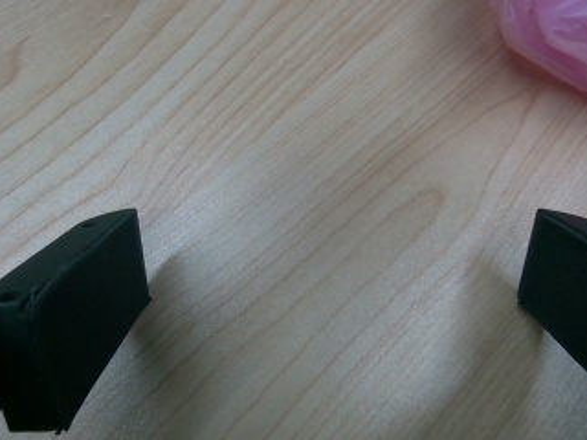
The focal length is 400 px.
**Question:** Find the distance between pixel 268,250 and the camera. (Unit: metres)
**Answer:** approx. 0.103 metres

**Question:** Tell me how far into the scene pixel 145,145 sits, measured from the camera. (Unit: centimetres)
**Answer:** approx. 11.6 centimetres

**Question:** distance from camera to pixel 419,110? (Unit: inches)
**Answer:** approx. 4.7 inches

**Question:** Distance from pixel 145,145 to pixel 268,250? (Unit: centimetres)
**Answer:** approx. 4.9 centimetres

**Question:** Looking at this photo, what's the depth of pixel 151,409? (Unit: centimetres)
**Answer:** approx. 8.9 centimetres

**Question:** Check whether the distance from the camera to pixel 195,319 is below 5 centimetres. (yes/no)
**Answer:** no

